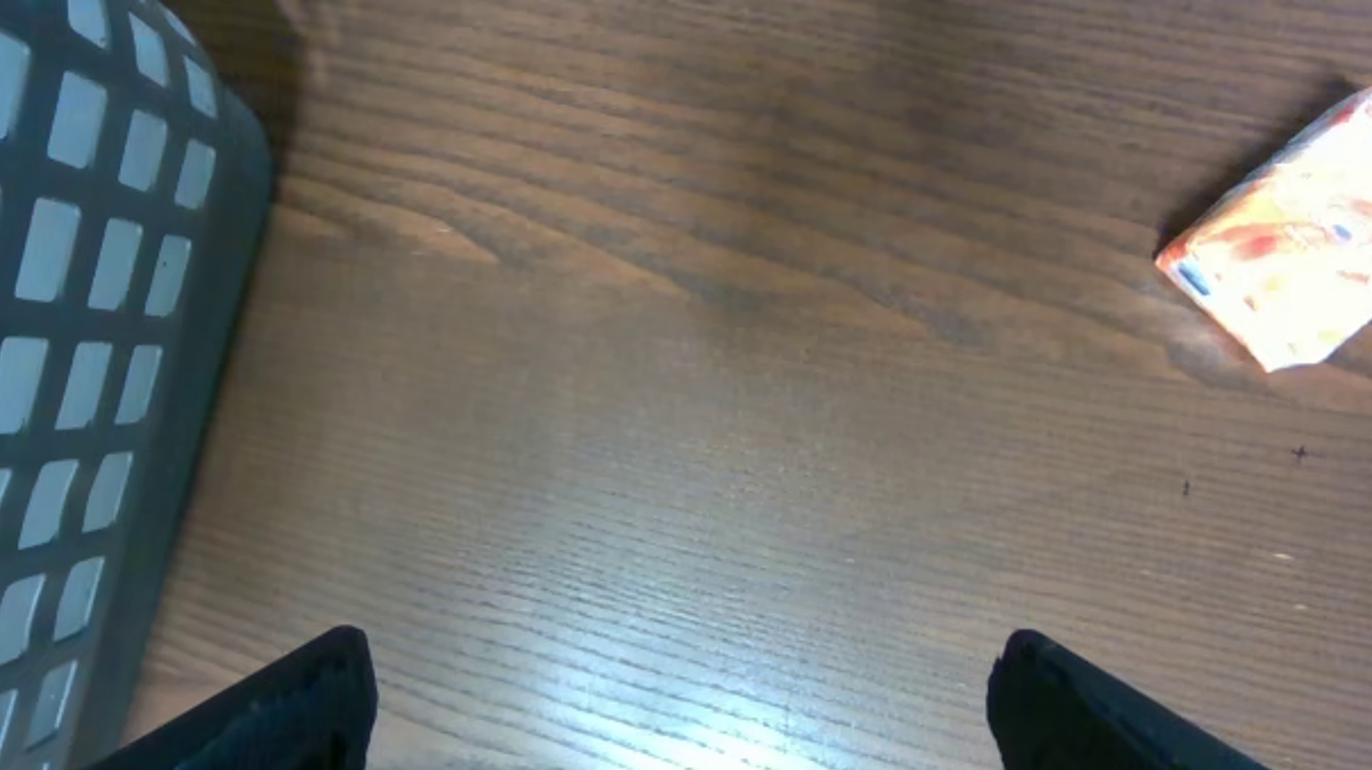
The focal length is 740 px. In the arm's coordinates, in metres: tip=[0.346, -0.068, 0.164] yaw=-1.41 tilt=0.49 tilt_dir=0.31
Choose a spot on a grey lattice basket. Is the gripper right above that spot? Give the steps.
Grey lattice basket: pixel (105, 144)
Where the gripper would land: (714, 516)
Offset right in the picture ≈ -0.163 m
Offset up in the picture ≈ 0.108 m
Picture right, in the arm's axes = (cos(yaw), sin(yaw)) = (cos(-1.41), sin(-1.41)) = (0.160, -0.987)
Picture up, in the arm's axes = (-sin(yaw), cos(yaw)) = (0.987, 0.160)
Move = offset right × picture right + offset up × picture up = -0.163 × (0.160, -0.987) + 0.108 × (0.987, 0.160) = (0.081, 0.178) m
New position = tip + move = (0.346, -0.068) + (0.081, 0.178) = (0.427, 0.110) m
Length of the move = √(0.081² + 0.178²) = 0.196 m
Lined up (within 0.02 m)? 0.196 ≥ 0.02, so no
